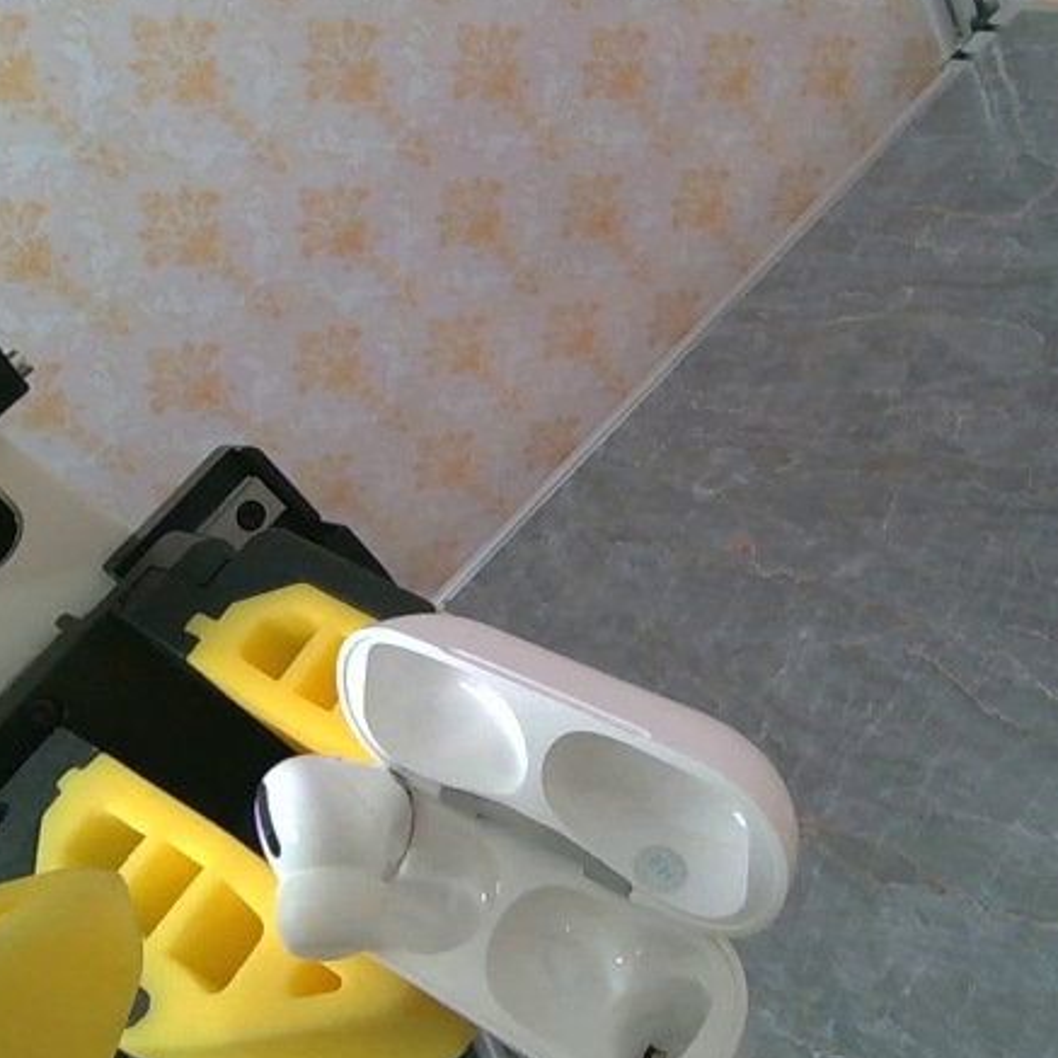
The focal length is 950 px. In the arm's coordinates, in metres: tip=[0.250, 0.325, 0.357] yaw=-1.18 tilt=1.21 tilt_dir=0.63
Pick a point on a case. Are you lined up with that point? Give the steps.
Case: at (545, 880)
Spot straight below the gripper: (670, 944)
Offset right in the image ≈ -0.013 m
Offset up in the image ≈ 0.008 m
Image right, in the arm's axes = (cos(yaw), sin(yaw)) = (cos(-1.18), sin(-1.18)) = (0.381, -0.925)
Image up, in the arm's axes = (-sin(yaw), cos(yaw)) = (0.925, 0.381)
Move = offset right * image right + offset up * image up = -0.013 * (0.381, -0.925) + 0.008 * (0.925, 0.381) = (0.002, 0.015) m
Target = tip + move = (0.250, 0.325) + (0.002, 0.015) = (0.252, 0.340) m
Distance to move = sqrt(0.002^2 + 0.015^2) = 0.015 m
Lined up (within 0.02 m)? 0.015 < 0.02, so yes
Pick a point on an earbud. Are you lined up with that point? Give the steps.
Earbud: at (328, 858)
Spot straight below the gripper: (670, 944)
Offset right in the image ≈ -0.030 m
Offset up in the image ≈ 0.008 m
Image right, in the arm's axes = (cos(yaw), sin(yaw)) = (cos(-1.18), sin(-1.18)) = (0.381, -0.925)
Image up, in the arm's axes = (-sin(yaw), cos(yaw)) = (0.925, 0.381)
Move = offset right * image right + offset up * image up = -0.030 * (0.381, -0.925) + 0.008 * (0.925, 0.381) = (-0.004, 0.031) m
Target = tip + move = (0.250, 0.325) + (-0.004, 0.031) = (0.246, 0.356) m
Distance to move = sqrt((-0.004)^2 + 0.031^2) = 0.031 m
Lined up (within 0.02 m)? 0.031 >= 0.02, so no
